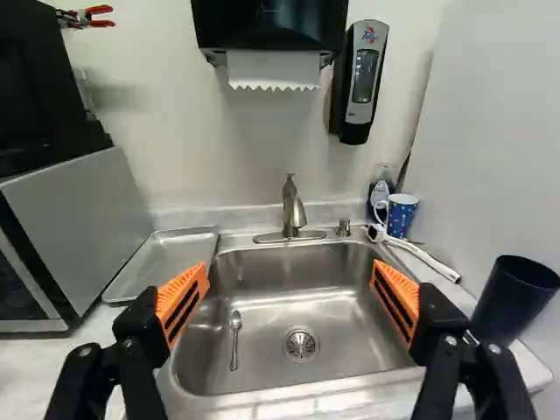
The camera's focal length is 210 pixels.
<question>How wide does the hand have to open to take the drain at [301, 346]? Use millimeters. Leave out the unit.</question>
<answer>102</answer>
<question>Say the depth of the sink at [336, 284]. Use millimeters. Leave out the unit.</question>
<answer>770</answer>
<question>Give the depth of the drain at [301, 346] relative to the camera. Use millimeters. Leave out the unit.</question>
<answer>619</answer>
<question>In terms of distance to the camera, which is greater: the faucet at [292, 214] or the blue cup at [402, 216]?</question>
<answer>blue cup</answer>
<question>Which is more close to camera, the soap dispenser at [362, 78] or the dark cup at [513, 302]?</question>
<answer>dark cup</answer>
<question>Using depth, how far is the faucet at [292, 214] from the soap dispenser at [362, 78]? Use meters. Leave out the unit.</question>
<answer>0.415</answer>
